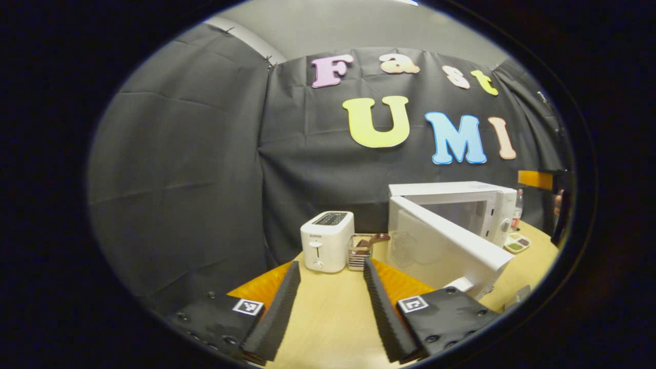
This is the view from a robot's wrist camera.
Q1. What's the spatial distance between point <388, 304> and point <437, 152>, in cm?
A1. Roughly 86.8 centimetres

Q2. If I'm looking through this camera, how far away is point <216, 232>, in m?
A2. Roughly 0.555 metres

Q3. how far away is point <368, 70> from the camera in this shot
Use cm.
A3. Roughly 77.0 centimetres

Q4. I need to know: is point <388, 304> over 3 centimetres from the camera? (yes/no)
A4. Yes

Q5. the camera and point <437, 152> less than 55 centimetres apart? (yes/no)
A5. No

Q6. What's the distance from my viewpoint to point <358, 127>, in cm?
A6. Roughly 77.9 centimetres

